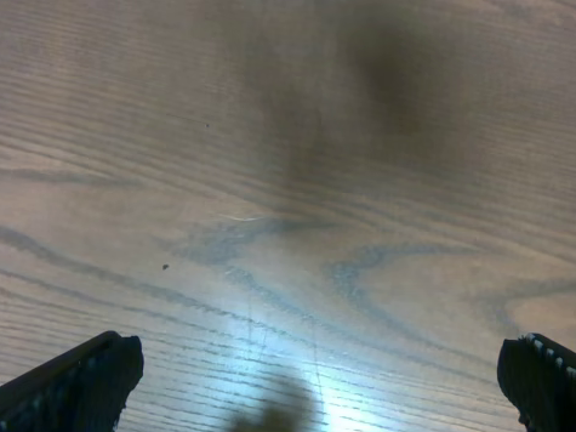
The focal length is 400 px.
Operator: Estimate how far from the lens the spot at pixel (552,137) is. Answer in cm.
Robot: 27.3 cm
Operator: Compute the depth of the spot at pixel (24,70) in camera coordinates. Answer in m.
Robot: 0.302 m
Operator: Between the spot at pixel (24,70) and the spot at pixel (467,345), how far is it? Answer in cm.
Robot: 37.4 cm
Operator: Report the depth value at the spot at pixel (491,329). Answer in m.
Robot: 0.266 m
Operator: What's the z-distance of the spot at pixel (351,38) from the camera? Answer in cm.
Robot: 28.9 cm
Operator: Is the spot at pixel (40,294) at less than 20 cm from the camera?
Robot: Nope
